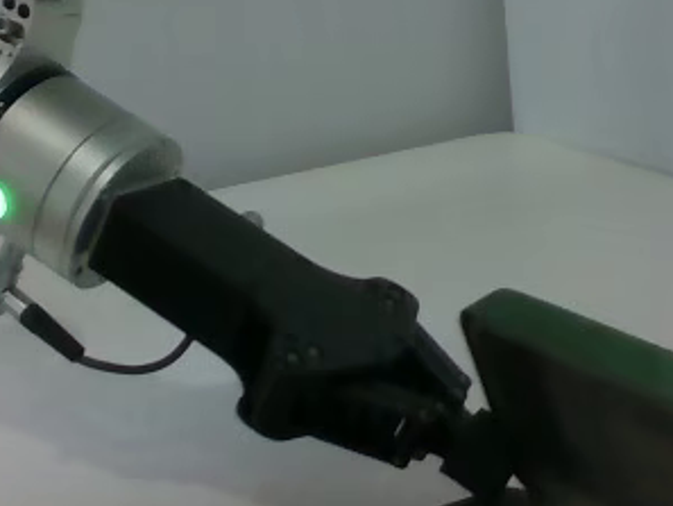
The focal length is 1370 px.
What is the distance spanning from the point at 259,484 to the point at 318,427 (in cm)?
10.0

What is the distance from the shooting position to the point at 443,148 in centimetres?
93.8

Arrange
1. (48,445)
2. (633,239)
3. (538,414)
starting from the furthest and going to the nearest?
(633,239), (48,445), (538,414)

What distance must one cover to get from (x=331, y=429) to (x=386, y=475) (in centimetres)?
9.8

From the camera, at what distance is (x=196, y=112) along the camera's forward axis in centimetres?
87.5

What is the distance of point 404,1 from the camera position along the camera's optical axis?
0.923 metres

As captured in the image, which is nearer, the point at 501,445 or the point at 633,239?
the point at 501,445

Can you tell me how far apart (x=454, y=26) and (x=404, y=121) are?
0.245ft

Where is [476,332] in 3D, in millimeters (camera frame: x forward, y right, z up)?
(395, 40, -22)

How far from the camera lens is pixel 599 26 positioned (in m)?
0.842

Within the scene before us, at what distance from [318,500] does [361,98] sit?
1.575 feet

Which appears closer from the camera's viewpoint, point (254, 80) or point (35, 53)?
point (35, 53)

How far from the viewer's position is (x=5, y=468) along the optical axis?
53.1 centimetres

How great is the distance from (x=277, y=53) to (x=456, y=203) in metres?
0.168

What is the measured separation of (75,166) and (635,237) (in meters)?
0.391

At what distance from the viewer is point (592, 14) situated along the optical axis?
0.844m

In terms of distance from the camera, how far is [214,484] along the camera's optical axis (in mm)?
508

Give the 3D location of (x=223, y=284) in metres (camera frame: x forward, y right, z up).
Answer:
(0.415, -0.034, -0.010)

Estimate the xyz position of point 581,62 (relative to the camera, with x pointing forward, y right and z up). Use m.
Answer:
(0.868, 0.155, 0.121)

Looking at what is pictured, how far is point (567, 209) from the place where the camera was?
78.7 cm

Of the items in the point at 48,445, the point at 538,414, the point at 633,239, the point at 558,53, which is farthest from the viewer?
the point at 558,53

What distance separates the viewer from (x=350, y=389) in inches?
16.11
